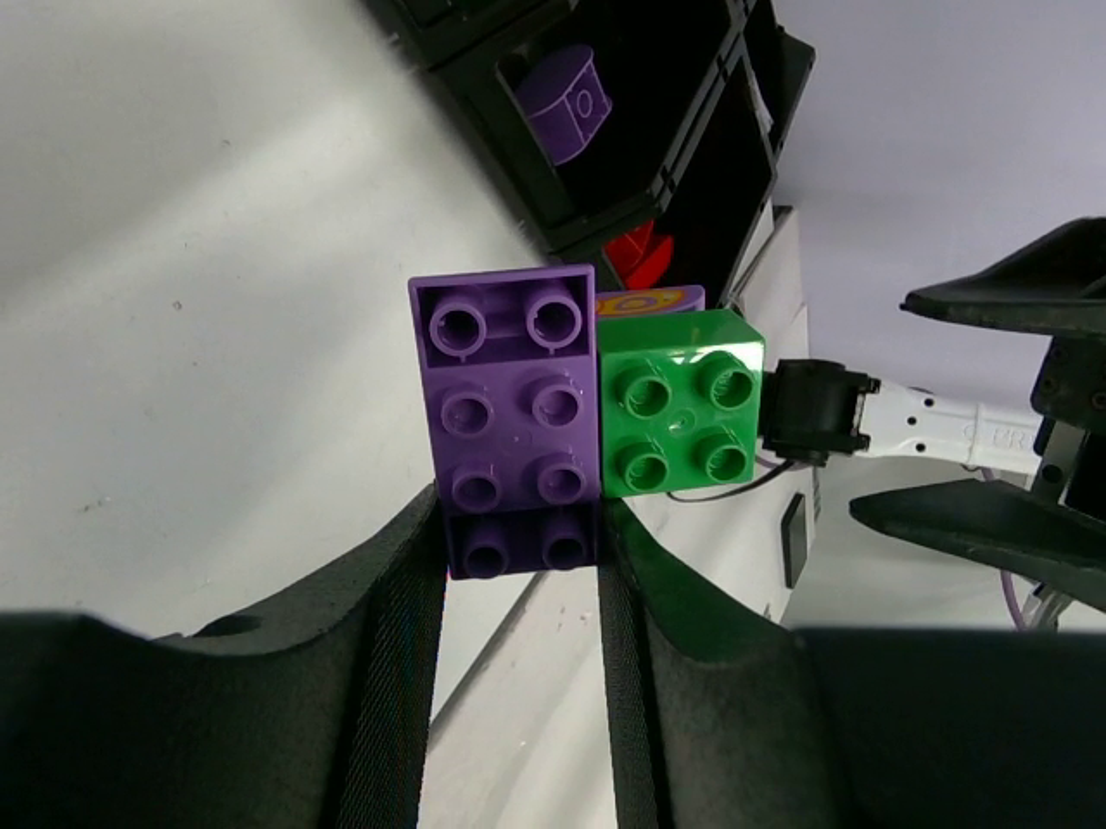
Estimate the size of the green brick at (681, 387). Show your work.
True size ≈ 3.4 cm
Edge pixels: (679, 315), (686, 487)
Apparent size = √((686 - 679)² + (487 - 315)²) = 172 px
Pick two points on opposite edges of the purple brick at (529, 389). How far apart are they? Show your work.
True size ≈ 3.0 cm
Edge pixels: (425, 398), (596, 384)
Apparent size = √((596 - 425)² + (398 - 384)²) = 172 px
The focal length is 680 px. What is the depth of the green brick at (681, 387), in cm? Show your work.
Distance from the camera = focal length · true size / apparent size = 680 · 3.4 / 172 = 13.4 cm
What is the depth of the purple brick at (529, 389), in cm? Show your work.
Distance from the camera = focal length · true size / apparent size = 680 · 3.0 / 172 = 11.9 cm
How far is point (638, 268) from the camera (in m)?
0.447
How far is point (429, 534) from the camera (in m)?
0.120
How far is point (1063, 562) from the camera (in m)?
0.167
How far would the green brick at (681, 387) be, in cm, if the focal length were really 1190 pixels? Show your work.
Distance from the camera = focal length · true size / apparent size = 1190 · 3.4 / 172 = 23.5 cm
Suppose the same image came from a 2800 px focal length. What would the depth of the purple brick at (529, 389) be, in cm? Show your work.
Distance from the camera = focal length · true size / apparent size = 2800 · 3.0 / 172 = 48.8 cm
